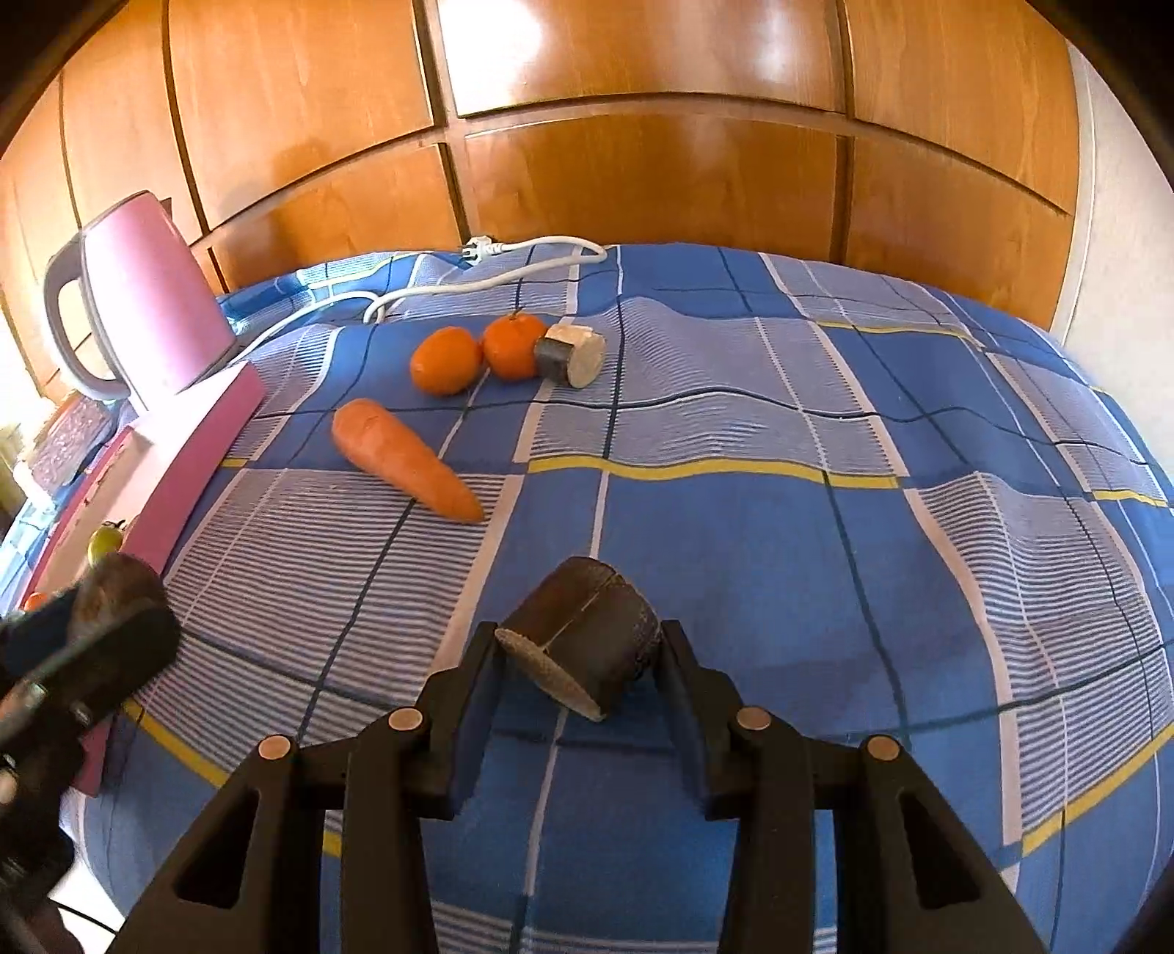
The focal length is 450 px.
- How far should the orange fruit at pixel (446, 362) move left/right, up/down and forward/back, in the camera's frame, to reach where the carrot at pixel (373, 439) is?
- 0.7 in to the left, 1.8 in down, 1.8 in back
- Estimate the width of the carrot: is it below 0.33 in?
- no
